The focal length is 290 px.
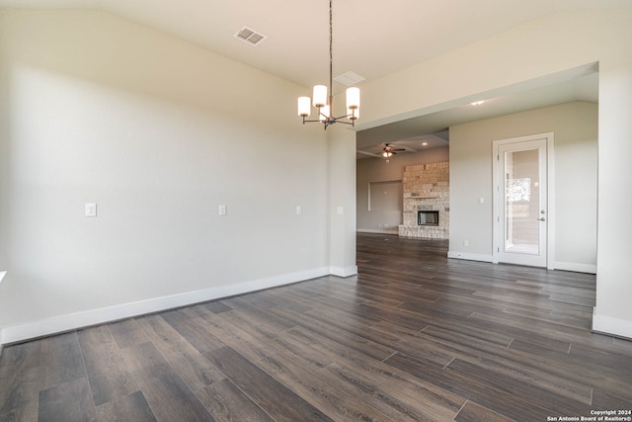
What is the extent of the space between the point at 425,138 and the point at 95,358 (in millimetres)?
9332

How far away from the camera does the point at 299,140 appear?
4426mm

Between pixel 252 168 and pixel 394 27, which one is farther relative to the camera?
pixel 252 168

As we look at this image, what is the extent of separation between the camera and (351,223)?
4.77m

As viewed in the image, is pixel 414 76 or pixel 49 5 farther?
pixel 414 76

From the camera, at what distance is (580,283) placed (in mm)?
4219

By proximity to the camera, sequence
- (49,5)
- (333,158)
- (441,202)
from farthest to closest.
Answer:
(441,202) → (333,158) → (49,5)

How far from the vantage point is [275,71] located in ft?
13.1

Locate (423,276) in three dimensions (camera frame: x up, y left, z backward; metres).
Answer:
(-1.07, -1.77, -4.74)

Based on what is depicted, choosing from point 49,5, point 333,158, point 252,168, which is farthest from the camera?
point 333,158

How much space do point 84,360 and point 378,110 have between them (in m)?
4.19

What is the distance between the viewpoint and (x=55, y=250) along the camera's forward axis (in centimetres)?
254

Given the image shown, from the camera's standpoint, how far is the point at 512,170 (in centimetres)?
573

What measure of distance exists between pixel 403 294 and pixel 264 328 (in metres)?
1.94

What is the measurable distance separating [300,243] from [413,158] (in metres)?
8.46

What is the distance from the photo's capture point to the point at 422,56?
3.55 m

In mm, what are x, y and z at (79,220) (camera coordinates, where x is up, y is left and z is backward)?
(-91, 2179, -2646)

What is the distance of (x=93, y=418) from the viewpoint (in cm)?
154

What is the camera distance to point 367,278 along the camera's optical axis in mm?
4605

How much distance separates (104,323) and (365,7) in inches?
153

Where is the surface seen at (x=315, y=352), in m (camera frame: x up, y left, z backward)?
(-1.10, 0.00, -2.24)

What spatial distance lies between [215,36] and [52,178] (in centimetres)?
214

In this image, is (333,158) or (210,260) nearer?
(210,260)
